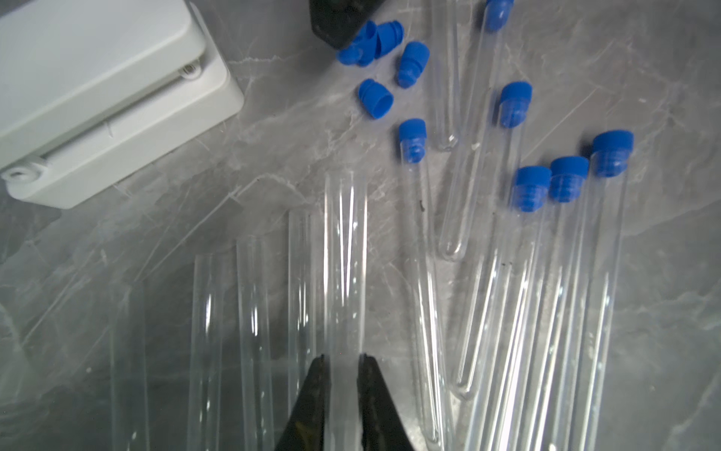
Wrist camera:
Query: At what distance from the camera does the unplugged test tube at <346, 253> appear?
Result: 14.5 cm
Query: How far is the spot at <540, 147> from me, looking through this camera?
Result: 14.7 cm
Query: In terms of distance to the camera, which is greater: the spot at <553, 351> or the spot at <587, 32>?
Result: the spot at <587, 32>
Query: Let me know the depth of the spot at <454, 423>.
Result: 12.5 cm
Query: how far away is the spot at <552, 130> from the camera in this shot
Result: 14.8 cm
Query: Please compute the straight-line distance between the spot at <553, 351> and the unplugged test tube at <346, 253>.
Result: 11.6 cm
